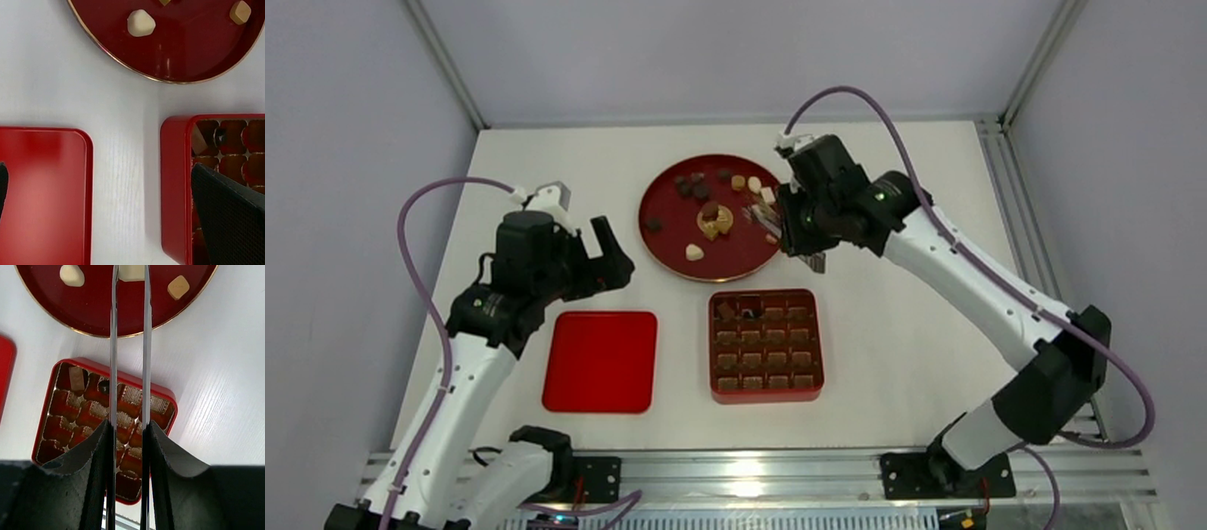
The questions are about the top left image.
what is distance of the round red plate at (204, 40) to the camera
Looks like 39.2 centimetres.
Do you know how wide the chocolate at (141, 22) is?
I'd say 3.2 centimetres.
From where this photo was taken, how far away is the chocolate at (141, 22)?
Maybe 34.2 centimetres.
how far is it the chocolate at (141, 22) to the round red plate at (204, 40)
Roughly 10.2 centimetres in a straight line.
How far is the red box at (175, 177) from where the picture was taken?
It's roughly 34.9 centimetres from the lens.
